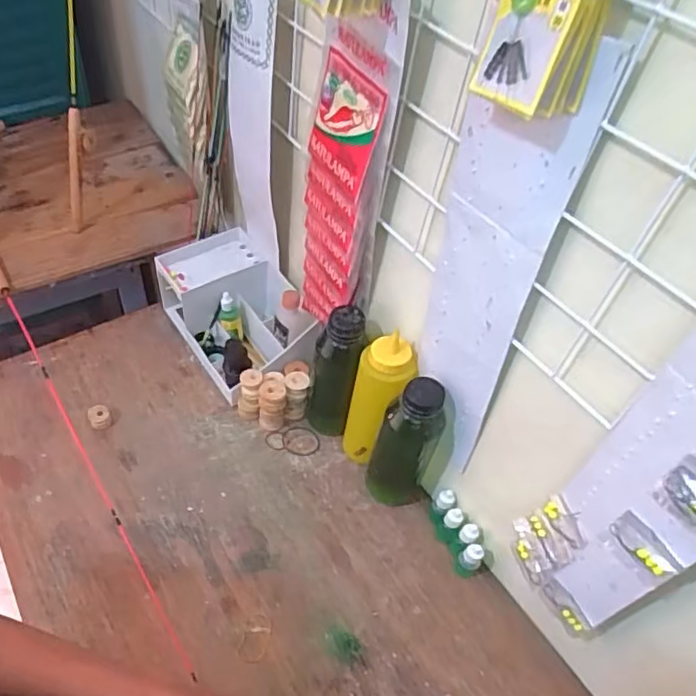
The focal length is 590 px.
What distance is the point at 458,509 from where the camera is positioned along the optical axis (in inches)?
27.02

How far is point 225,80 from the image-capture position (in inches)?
31.54

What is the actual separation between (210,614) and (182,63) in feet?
2.361

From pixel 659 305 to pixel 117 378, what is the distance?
0.656 metres

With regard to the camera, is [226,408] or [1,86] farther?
[1,86]

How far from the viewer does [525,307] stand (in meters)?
0.513

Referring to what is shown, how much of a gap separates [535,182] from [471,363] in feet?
0.596

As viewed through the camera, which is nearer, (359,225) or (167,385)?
(359,225)

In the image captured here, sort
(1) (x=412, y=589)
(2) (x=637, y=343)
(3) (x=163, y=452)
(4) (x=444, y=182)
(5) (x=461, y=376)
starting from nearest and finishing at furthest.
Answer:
(2) (x=637, y=343) → (4) (x=444, y=182) → (5) (x=461, y=376) → (1) (x=412, y=589) → (3) (x=163, y=452)

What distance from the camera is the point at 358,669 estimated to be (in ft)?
1.947

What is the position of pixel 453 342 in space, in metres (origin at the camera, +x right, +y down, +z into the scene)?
(0.092, -0.001, 0.599)

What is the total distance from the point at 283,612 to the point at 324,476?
182 millimetres

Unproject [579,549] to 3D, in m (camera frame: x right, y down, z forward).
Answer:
(0.186, 0.173, 0.525)

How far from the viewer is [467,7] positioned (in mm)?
482

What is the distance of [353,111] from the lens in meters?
0.578

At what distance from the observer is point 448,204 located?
54.4cm

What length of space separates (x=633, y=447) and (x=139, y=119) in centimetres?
100.2

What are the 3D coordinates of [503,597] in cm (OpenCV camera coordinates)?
(16.6, 28.1, 67.5)

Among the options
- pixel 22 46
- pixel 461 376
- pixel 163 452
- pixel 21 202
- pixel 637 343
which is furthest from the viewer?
pixel 22 46

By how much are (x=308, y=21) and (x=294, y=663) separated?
2.124ft

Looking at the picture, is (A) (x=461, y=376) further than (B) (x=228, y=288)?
No

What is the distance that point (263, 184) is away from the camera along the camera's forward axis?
83.0cm

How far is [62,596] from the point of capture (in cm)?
59.2
